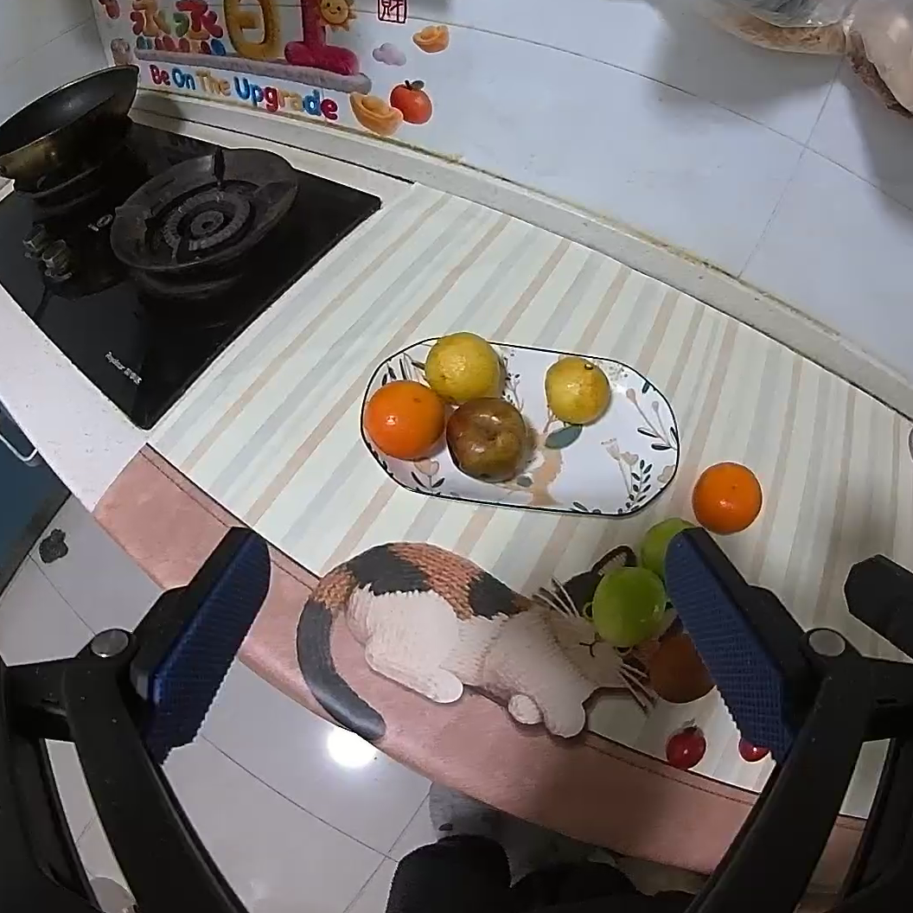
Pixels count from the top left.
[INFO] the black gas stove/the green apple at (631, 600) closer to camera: The green apple
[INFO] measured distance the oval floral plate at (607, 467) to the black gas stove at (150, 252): 22.1 inches
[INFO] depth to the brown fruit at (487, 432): 15.7 inches
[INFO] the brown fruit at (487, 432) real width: 2.6 inches
